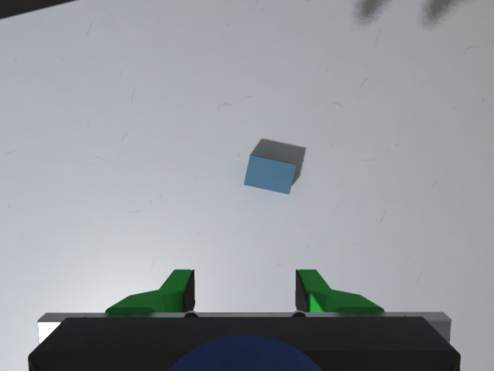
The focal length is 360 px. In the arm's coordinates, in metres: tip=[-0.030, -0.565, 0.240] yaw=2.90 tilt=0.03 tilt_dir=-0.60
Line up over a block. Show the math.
Block: at (269, 174)
Spot straight below the gripper: (251, 202)
Gap right in the picture ≈ 0.019 m
Gap up in the picture ≈ 0.032 m
Picture right, in the arm's axes = (cos(yaw), sin(yaw)) = (cos(2.90), sin(2.90)) = (-0.971, 0.239)
Picture up, in the arm's axes = (-sin(yaw), cos(yaw)) = (-0.239, -0.971)
Move = gap right × picture right + gap up × picture up = 0.019 × (-0.971, 0.239) + 0.032 × (-0.239, -0.971) = (-0.026, -0.027) m
New position = tip + move = (-0.030, -0.565) + (-0.026, -0.027) = (-0.056, -0.592) m
Length of the move = √((-0.026)² + (-0.027)²) = 0.037 m
Lined up before the move (within 0.02 m)? 0.037 ≥ 0.02, so no
